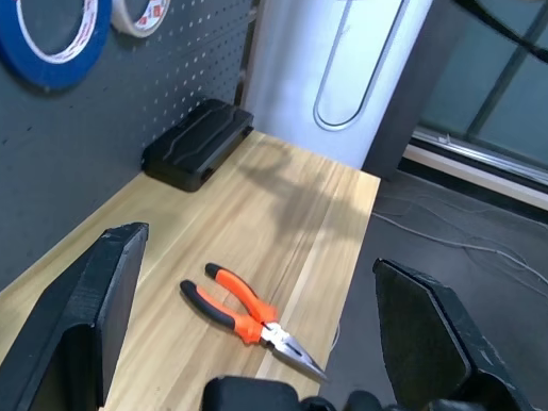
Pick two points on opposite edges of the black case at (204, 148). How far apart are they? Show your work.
Actual size ≈ 8.4 cm
Edges: (177, 124), (221, 164)
Size in the image = √((221 - 177)² + (164 - 124)²) = 59 px
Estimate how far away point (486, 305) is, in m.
1.411
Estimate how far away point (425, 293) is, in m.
0.100
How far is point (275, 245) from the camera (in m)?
0.490
